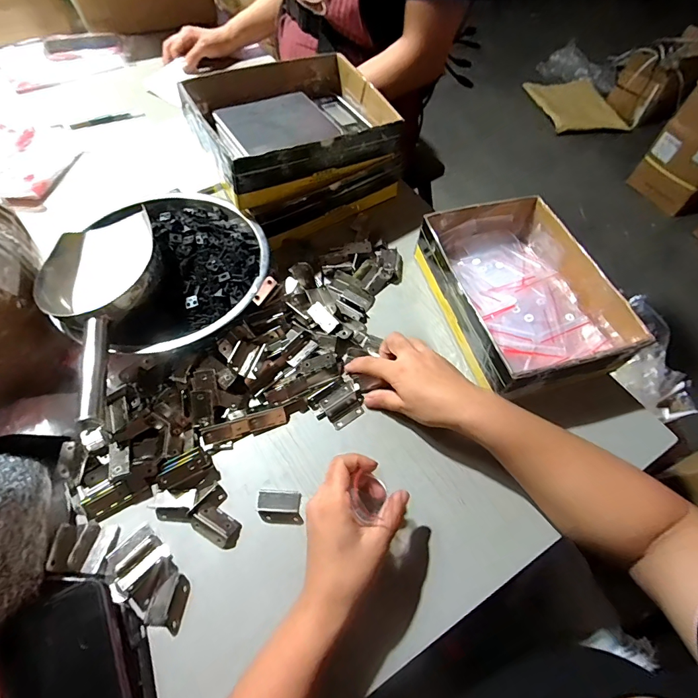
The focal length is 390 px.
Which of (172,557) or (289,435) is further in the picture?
(289,435)

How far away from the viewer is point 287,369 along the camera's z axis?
45.0 cm

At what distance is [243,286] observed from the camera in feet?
1.483

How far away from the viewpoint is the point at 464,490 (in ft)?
1.312

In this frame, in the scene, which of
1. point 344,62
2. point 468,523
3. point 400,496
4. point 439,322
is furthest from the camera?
point 344,62

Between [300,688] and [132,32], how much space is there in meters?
1.239

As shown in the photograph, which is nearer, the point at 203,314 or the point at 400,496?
the point at 400,496

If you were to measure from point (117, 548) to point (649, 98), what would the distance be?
110.49 inches

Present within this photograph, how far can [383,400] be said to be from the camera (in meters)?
0.431

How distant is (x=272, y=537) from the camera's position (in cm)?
37.3

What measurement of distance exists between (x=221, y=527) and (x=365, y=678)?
0.577ft

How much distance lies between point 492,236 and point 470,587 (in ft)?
1.430

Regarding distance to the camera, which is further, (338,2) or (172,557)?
(338,2)

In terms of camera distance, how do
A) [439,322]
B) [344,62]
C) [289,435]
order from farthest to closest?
[344,62], [439,322], [289,435]

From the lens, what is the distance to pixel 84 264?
0.453 metres

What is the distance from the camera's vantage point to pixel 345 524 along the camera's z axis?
1.018ft

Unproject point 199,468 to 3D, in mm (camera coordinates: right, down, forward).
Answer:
(-149, 119, 385)

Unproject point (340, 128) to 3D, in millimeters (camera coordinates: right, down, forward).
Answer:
(-12, -310, 548)

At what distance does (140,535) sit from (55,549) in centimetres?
7.0

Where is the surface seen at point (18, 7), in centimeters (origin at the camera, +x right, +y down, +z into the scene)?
(-69.1, -71.2, 81.6)

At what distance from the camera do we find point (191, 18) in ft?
3.057

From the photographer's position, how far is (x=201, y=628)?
0.333m

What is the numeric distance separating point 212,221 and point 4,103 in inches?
22.75
